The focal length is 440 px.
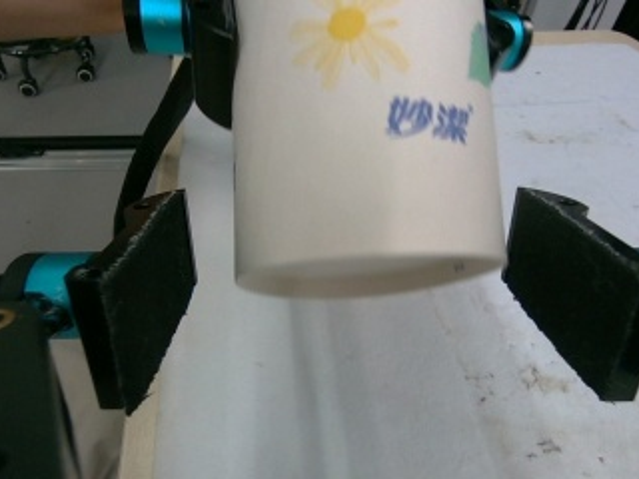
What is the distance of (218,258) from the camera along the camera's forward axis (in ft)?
0.82

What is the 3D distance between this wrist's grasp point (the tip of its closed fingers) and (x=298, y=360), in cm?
10.9

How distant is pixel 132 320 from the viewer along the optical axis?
0.08 meters

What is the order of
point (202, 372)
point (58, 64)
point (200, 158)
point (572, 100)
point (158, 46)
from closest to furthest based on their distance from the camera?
point (158, 46), point (202, 372), point (200, 158), point (572, 100), point (58, 64)

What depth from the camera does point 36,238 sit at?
1.16 metres

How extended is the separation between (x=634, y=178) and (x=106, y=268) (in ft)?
1.22

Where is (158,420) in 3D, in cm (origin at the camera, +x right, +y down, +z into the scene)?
(-6.9, 7.7, 18.4)

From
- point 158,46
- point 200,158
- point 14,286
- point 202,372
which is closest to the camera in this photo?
point 14,286

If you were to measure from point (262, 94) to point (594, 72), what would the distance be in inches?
19.44

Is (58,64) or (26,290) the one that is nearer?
(26,290)

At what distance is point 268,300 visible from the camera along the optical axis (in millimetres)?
231

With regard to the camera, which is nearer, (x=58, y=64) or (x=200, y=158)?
(x=200, y=158)

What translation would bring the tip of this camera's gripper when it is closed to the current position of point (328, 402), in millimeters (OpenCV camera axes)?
(-4, 66, 81)

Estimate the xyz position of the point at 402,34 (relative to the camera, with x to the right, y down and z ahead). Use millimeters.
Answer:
(16, -40, 85)

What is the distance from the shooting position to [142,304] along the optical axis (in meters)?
0.08

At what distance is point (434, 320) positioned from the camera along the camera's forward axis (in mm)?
227

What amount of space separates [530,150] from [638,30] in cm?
115.4

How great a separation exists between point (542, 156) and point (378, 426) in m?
0.26

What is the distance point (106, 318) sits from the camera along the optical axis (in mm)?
68

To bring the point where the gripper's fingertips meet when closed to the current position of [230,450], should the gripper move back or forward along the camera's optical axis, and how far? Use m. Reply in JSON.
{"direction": "forward", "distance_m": 0.065}

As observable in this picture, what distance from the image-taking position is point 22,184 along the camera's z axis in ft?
4.28

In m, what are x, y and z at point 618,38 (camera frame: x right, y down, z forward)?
(0.365, -0.245, 0.529)

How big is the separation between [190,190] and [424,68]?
0.762 feet

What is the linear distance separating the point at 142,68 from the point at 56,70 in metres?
0.35

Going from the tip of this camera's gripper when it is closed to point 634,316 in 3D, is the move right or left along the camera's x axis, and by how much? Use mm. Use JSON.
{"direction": "right", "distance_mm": 46}

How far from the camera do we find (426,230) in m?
0.08

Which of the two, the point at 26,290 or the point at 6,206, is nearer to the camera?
the point at 26,290
